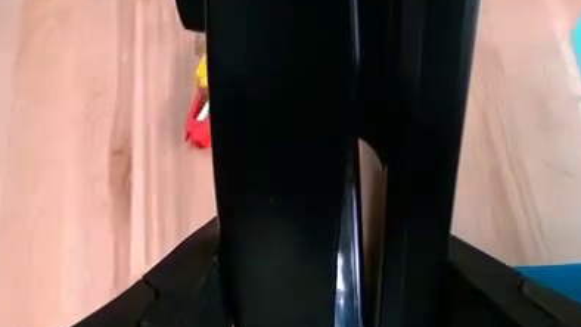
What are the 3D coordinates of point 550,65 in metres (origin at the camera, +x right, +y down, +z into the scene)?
(0.188, -0.071, 0.347)

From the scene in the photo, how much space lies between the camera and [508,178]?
321 mm

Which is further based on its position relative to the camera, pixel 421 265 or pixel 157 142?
pixel 157 142

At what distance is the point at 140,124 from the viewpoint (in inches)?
13.11

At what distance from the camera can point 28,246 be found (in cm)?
30.7

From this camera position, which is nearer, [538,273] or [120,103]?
[538,273]

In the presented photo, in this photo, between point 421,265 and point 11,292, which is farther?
point 11,292

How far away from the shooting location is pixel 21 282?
0.300 meters

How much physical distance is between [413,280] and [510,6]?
349 mm

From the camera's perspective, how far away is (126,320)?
0.062m

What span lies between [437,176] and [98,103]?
0.316 meters

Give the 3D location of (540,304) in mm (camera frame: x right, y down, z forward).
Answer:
(34, 19, 67)

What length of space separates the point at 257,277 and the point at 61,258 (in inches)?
10.64

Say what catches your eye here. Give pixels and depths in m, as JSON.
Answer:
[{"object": "stapler", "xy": [357, 274], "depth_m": 0.083}]

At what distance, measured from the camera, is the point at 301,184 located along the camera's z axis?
72mm

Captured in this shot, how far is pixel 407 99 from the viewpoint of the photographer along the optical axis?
0.213 feet

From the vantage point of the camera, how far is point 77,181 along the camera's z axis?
12.62 inches

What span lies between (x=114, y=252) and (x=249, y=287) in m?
0.252
